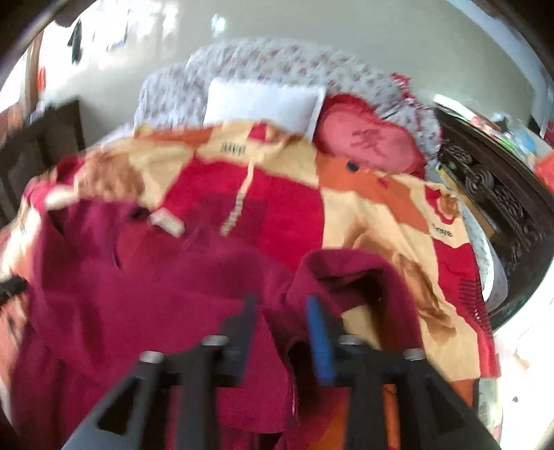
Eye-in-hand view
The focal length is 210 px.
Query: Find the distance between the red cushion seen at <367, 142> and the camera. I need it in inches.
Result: About 22.9 inches.
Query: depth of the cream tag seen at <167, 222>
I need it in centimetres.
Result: Maybe 21.4 centimetres.
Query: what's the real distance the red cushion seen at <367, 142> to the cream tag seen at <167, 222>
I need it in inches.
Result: About 24.7 inches.
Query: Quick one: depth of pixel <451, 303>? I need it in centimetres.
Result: Maybe 26.2 centimetres.
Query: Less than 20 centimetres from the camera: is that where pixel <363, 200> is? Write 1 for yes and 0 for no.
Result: 0
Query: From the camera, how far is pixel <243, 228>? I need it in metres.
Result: It's about 0.291 metres away.
